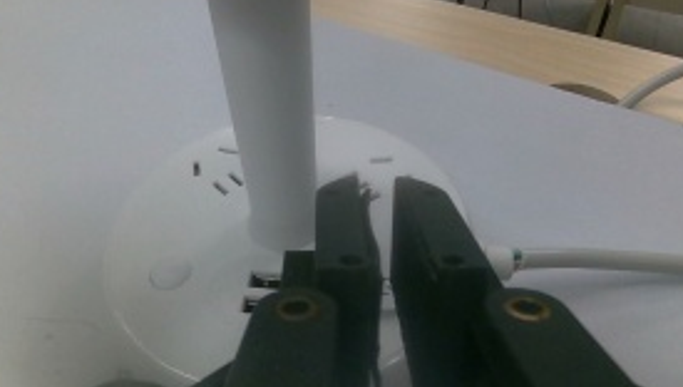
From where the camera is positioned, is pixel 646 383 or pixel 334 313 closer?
pixel 334 313

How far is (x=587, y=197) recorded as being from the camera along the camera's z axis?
0.216m

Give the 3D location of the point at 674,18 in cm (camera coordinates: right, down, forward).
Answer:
(74.7, -39.4, 121.9)

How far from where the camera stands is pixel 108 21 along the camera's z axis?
1.092ft

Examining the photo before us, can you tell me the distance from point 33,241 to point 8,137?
0.076m

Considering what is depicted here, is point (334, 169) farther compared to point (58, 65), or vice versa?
point (58, 65)

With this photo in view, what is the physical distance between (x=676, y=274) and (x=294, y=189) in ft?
0.439

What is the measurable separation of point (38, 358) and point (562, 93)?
249 millimetres

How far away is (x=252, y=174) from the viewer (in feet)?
0.477

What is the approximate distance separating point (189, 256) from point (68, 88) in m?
0.173

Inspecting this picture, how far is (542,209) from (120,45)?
9.70 inches

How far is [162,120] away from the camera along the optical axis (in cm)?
25.8

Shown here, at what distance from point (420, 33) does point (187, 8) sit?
0.151 meters

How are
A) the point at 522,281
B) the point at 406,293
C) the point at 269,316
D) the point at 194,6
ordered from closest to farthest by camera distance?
1. the point at 269,316
2. the point at 406,293
3. the point at 522,281
4. the point at 194,6

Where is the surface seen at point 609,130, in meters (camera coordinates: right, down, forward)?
(0.121, -0.029, 0.245)

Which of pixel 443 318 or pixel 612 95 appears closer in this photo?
pixel 443 318

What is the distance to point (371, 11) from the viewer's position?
375 mm

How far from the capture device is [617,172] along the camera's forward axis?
0.226 metres

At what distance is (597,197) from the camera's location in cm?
21.6

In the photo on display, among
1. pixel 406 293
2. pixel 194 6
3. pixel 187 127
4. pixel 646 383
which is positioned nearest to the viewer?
pixel 406 293

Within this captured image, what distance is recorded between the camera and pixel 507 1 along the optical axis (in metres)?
1.346

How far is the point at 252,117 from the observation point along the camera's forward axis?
0.130 m

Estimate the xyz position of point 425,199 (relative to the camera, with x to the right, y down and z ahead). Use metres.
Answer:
(0.015, 0.001, 0.098)
